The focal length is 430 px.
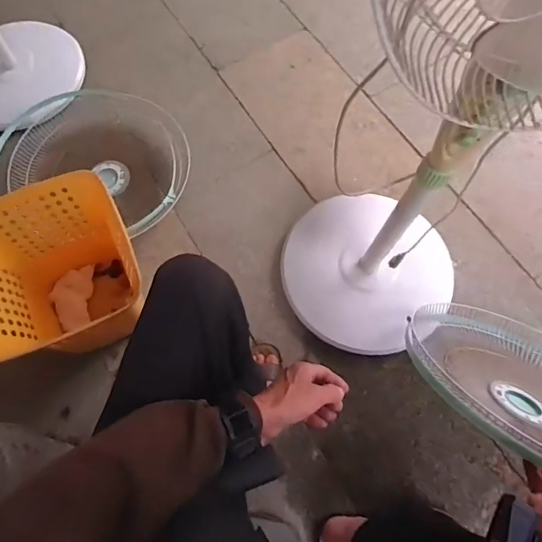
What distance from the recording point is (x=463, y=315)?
40.80 inches

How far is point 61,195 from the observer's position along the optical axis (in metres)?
0.769

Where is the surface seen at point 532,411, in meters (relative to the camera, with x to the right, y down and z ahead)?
(0.440, 0.237, 0.772)

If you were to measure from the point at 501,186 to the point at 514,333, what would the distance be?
34.5 centimetres

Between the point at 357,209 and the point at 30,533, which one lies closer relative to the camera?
the point at 30,533

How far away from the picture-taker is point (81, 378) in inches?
35.67

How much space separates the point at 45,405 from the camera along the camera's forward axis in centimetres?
85.4

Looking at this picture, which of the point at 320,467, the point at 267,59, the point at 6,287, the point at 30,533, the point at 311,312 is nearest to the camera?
the point at 30,533

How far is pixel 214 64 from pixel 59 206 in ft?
2.297

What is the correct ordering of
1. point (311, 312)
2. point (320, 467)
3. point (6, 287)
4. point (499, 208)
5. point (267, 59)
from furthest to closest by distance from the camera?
point (267, 59)
point (499, 208)
point (311, 312)
point (320, 467)
point (6, 287)

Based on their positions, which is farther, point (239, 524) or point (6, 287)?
point (6, 287)

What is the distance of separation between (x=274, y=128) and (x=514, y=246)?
0.654 meters

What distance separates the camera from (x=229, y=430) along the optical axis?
0.459m

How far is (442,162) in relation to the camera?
544 millimetres

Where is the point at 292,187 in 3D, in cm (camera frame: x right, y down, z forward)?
(5.2, -21.4, 109.3)

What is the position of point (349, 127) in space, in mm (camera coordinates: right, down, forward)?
(212, -389, 1169)

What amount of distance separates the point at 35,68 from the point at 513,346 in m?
1.413

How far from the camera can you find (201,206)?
1.067m

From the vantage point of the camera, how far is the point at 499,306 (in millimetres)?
1031

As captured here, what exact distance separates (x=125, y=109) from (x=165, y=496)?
99.6 cm

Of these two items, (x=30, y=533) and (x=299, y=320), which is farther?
(x=299, y=320)

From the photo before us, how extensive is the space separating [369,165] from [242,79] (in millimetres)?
446

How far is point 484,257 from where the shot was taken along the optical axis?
41.53 inches
